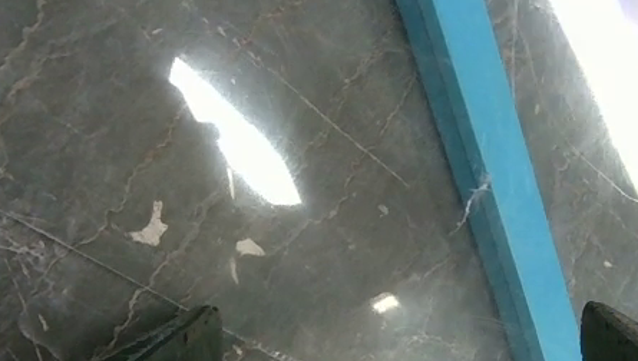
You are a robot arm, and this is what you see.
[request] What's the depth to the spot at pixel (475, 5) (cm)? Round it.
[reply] About 18 cm.
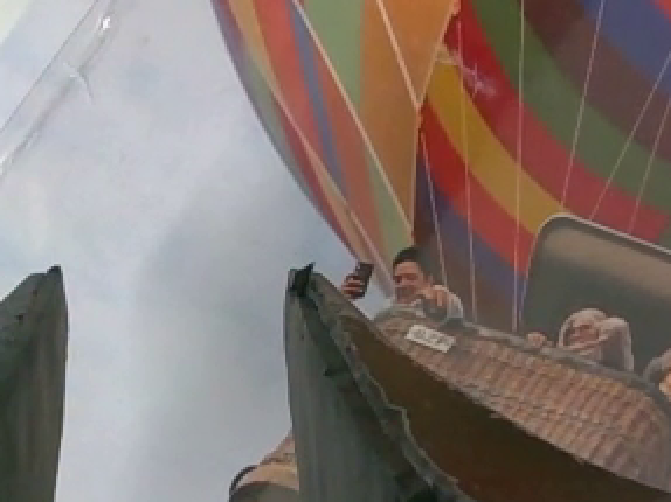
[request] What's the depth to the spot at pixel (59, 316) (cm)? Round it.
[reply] About 13 cm.
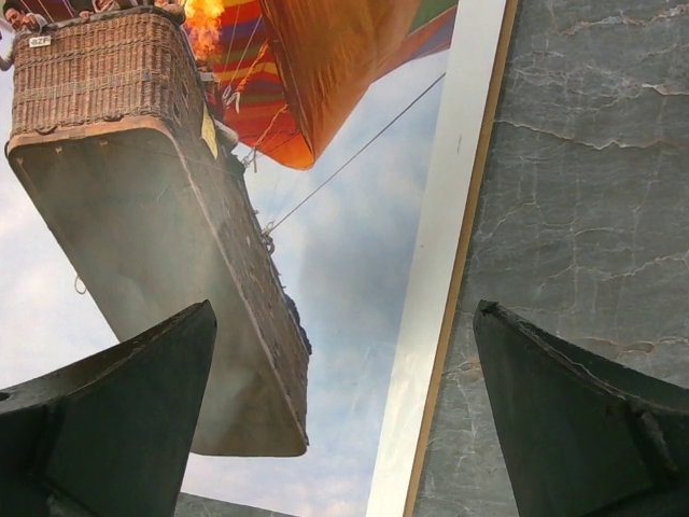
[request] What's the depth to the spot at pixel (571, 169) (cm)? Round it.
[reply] About 17 cm.
